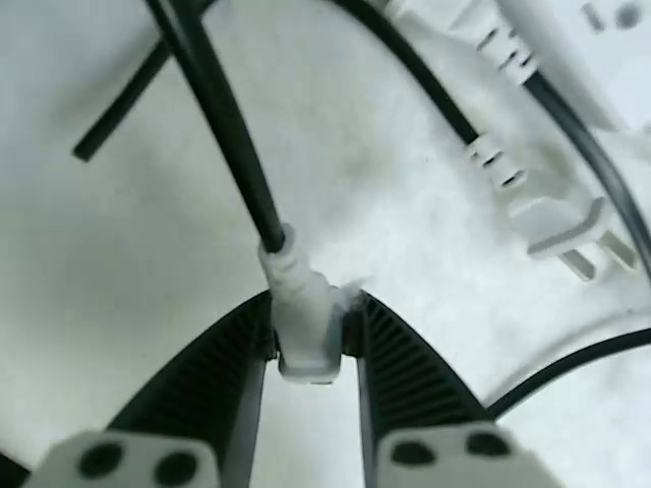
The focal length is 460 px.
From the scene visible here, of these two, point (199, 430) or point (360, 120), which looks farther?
point (360, 120)

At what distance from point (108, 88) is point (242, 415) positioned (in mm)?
94

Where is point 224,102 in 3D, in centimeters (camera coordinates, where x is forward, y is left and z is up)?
(7.1, 1.7, 2.2)

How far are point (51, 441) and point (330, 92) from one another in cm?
15.7

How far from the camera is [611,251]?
0.14 metres

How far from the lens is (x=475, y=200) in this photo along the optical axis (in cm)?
13.4

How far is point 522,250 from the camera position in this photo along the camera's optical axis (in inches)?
5.50

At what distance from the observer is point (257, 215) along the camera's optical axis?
90 millimetres

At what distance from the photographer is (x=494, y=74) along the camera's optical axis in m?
0.12

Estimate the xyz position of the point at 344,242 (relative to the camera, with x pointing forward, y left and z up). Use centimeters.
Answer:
(13.9, -0.3, 0.1)

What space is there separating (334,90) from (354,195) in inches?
1.16

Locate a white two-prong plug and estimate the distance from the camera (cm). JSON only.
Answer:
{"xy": [303, 329], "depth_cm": 11.9}

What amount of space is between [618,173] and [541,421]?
90 millimetres

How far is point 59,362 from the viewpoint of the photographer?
0.505 ft

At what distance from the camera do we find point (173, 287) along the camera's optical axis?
144mm

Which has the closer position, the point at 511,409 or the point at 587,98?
the point at 587,98

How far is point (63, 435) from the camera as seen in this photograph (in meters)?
0.17

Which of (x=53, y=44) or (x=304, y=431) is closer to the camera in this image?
(x=53, y=44)
